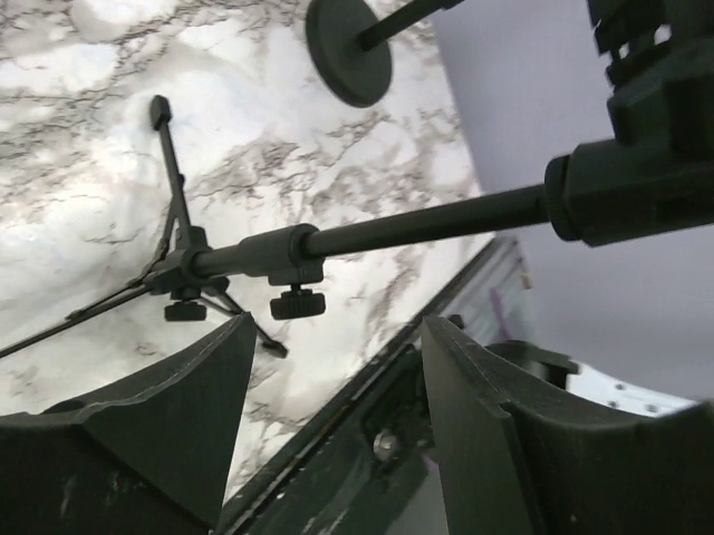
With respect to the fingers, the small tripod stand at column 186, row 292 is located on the left.
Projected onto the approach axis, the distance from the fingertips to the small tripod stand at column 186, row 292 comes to 0.055 m.
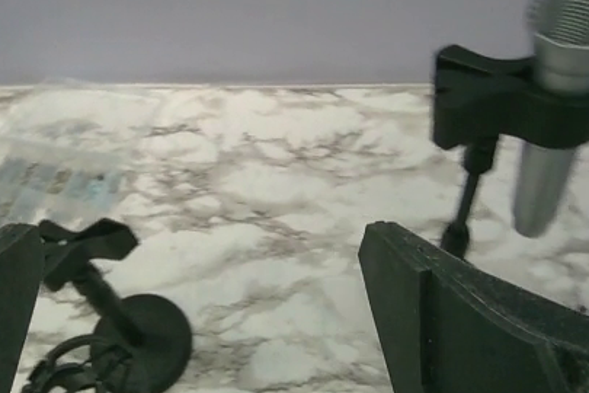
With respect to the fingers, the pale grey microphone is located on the right.
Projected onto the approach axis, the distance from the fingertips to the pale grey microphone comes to 0.135 m.
